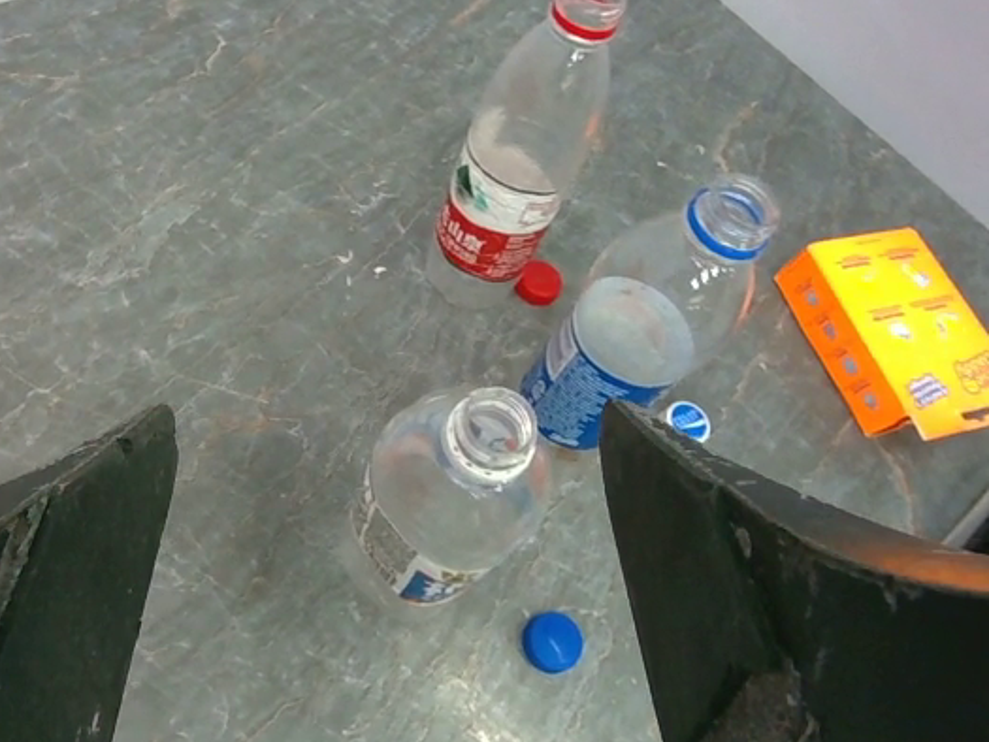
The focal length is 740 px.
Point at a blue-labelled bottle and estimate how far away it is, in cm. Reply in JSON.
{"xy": [669, 290], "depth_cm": 28.4}
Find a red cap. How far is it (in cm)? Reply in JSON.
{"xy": [539, 285], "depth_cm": 50.5}
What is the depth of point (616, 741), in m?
0.378
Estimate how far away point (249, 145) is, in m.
0.536
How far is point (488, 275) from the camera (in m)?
0.454
